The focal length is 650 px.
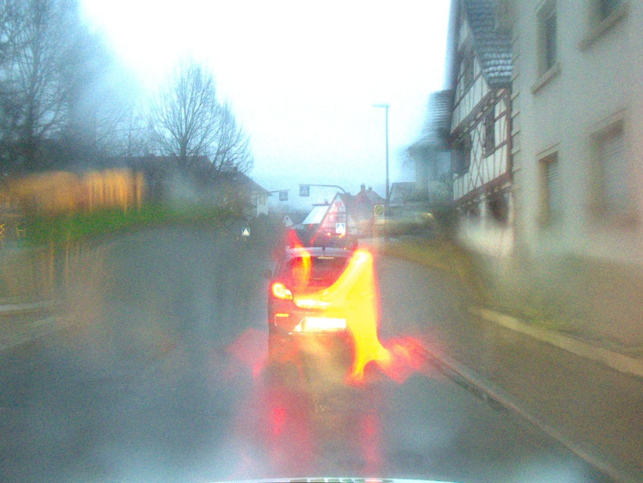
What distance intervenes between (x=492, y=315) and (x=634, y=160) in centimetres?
484

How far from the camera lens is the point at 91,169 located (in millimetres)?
23986

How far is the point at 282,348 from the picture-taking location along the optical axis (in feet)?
27.6

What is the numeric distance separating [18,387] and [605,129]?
8297mm

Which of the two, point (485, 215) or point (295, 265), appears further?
point (485, 215)

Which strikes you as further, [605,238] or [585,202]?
[585,202]

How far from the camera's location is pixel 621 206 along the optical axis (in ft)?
30.3

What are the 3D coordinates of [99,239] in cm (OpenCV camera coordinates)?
(-1060, -8, 3072)

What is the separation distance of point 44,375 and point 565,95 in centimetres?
895

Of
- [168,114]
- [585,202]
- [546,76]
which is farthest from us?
[168,114]

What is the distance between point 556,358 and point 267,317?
4.16 m

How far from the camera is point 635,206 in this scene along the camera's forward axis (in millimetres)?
8360

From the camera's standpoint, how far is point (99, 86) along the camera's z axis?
2072 cm

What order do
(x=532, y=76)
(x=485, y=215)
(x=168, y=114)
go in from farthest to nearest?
(x=168, y=114)
(x=485, y=215)
(x=532, y=76)

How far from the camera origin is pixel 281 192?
6043 cm

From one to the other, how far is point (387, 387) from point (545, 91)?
7316 mm

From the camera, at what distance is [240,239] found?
6212cm

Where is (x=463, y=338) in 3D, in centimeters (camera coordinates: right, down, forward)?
(227, 147, 1040)

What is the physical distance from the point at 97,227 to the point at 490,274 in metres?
20.8

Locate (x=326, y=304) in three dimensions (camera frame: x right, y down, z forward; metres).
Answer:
(0.07, 0.79, 8.61)

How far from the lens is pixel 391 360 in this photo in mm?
8517

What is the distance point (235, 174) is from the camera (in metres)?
38.6

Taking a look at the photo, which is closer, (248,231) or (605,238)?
(605,238)
